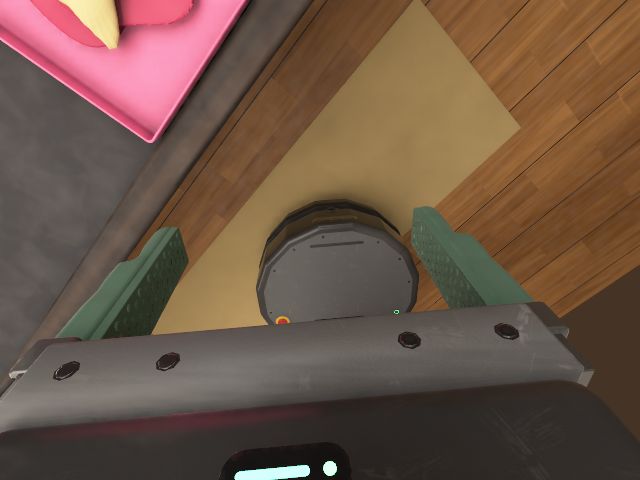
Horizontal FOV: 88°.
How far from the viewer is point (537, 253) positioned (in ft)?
4.57

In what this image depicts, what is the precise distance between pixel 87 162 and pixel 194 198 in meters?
0.82

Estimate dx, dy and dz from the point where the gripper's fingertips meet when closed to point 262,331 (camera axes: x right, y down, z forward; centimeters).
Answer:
(-0.3, 2.3, -8.8)

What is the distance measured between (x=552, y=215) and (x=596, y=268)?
0.38m

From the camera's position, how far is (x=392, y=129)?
1122mm

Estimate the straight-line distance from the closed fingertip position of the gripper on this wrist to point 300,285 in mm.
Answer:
947

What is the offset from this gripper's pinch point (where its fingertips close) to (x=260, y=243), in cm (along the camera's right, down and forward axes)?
(-22.1, 1.6, 113.6)

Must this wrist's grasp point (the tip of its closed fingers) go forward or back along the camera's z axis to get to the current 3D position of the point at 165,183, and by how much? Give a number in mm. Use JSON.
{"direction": "forward", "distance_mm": 242}

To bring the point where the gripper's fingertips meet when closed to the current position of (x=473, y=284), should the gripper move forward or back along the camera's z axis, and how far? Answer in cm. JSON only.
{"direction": "back", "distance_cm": 5.8}

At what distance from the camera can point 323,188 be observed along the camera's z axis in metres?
1.21

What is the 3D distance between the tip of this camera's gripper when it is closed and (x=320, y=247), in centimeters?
87.0

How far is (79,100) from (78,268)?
221 mm

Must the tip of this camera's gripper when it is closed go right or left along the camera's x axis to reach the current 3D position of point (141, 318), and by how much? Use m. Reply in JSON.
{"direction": "left", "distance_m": 0.052}

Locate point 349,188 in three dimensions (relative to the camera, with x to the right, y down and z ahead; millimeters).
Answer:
(107, -187, 1212)

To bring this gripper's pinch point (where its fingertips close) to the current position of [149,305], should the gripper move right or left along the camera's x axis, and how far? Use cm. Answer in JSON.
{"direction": "left", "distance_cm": 5.3}

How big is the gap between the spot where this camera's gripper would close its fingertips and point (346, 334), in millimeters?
95

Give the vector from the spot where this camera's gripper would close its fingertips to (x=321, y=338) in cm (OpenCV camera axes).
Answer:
(1.1, 2.4, -9.1)

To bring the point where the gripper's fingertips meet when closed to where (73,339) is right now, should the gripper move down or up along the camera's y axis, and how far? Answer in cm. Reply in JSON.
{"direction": "down", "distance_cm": 2.9}

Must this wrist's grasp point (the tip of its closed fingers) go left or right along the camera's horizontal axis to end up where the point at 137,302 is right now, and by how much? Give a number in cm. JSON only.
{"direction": "left", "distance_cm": 5.2}

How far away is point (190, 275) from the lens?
4.433ft
